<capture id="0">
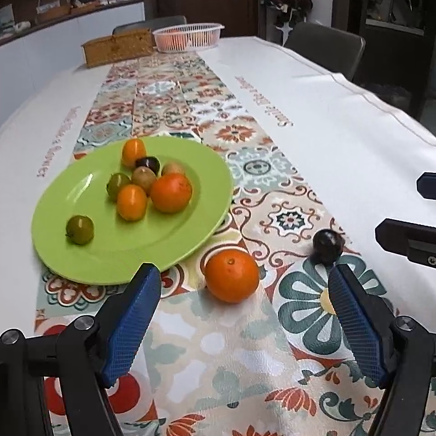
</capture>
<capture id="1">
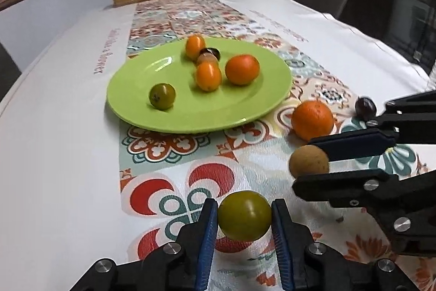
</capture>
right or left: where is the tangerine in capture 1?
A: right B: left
A
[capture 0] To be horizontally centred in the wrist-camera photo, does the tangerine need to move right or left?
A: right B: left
A
